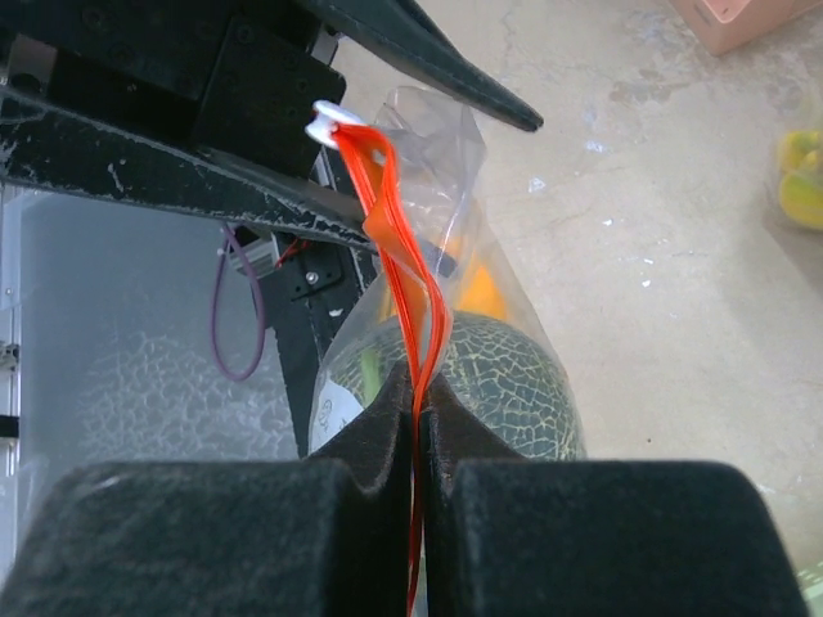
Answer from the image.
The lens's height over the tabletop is 0.475 meters.
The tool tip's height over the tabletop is 0.335 meters.
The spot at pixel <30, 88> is 0.412 meters above the tabletop.
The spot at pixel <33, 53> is 0.413 meters above the tabletop.
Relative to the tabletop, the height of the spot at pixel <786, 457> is 0.000 meters.
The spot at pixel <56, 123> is 0.408 meters above the tabletop.
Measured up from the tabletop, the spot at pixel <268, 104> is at 0.364 meters.
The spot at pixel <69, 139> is 0.404 meters above the tabletop.
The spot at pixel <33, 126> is 0.410 meters above the tabletop.
